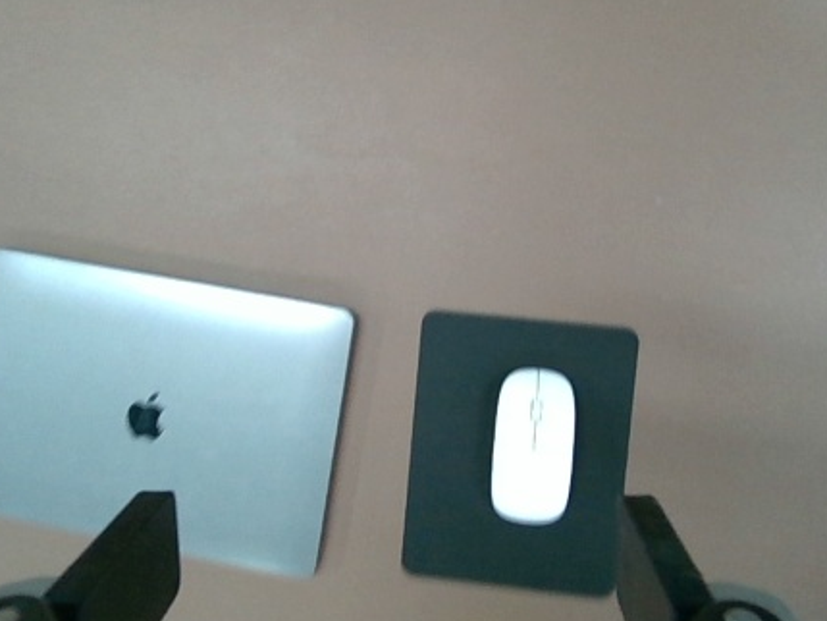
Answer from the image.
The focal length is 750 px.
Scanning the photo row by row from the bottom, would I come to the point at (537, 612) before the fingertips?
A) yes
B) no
A)
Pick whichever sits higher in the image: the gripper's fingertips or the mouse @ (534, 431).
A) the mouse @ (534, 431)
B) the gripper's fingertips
A)
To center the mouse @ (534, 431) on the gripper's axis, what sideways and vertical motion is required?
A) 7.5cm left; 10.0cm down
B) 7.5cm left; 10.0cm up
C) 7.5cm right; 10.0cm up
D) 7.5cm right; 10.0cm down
D)
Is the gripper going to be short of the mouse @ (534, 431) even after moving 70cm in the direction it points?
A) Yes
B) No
B)
